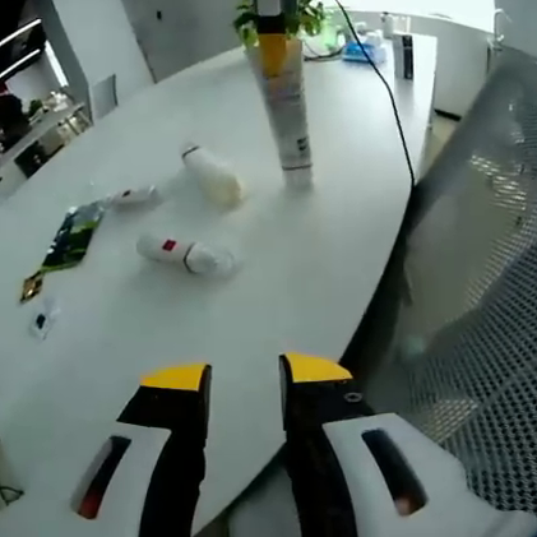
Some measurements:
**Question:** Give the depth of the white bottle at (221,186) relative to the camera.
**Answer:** That's 344 mm.

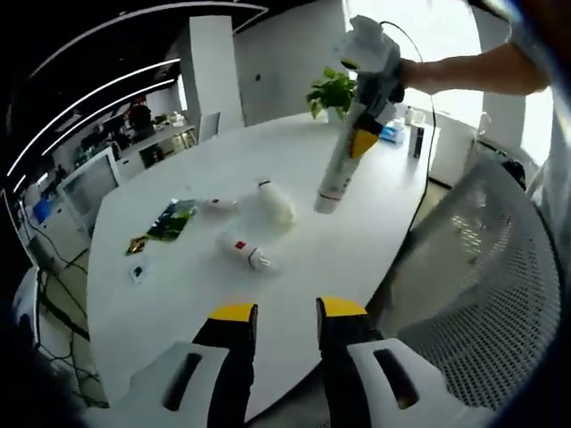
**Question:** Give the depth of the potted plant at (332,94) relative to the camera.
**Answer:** That's 881 mm.

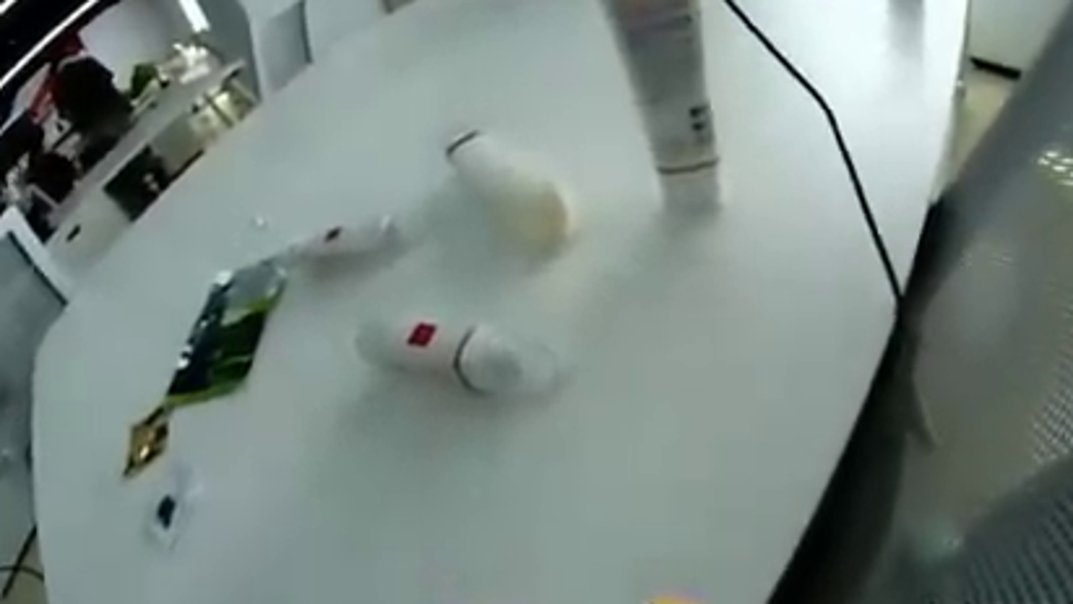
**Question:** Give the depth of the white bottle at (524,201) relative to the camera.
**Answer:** That's 330 mm.

